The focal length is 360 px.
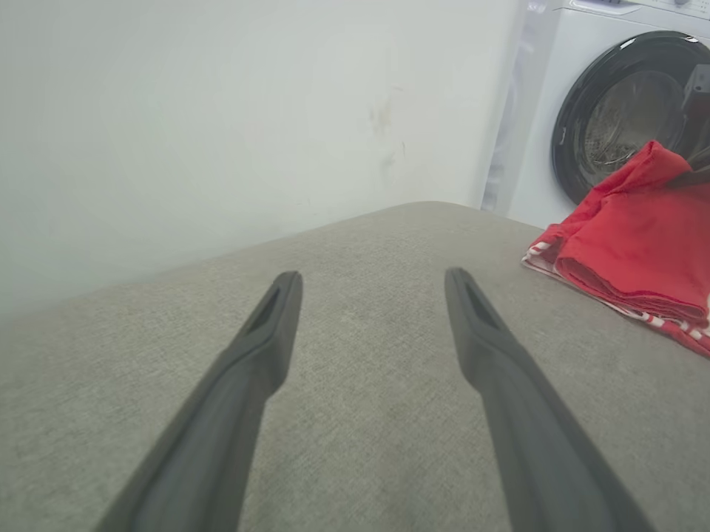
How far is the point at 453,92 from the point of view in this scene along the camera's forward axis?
813mm

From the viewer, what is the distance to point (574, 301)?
0.319 metres

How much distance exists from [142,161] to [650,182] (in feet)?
1.809

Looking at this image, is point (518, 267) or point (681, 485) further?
point (518, 267)

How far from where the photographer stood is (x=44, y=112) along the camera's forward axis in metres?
0.374

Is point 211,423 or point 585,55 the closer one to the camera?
point 211,423

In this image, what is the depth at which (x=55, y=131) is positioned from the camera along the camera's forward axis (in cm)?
38.6

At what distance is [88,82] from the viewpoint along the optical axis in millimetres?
389

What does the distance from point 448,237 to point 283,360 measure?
14.75 inches

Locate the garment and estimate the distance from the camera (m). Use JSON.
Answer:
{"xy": [646, 236], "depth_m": 0.309}

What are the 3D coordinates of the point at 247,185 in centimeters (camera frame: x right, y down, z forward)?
(-15.9, -12.1, 55.7)

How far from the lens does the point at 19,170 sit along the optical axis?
0.379m

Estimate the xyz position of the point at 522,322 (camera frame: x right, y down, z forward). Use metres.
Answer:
(0.134, 0.045, 0.278)

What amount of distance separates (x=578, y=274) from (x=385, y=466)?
284mm

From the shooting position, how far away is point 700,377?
0.245 m

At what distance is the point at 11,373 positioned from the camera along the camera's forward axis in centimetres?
21.4

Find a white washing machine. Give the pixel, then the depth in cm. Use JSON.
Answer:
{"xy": [621, 110], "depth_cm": 86.4}

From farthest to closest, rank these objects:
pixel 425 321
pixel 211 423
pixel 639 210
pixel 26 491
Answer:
pixel 639 210
pixel 425 321
pixel 26 491
pixel 211 423

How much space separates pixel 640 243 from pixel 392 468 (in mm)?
312
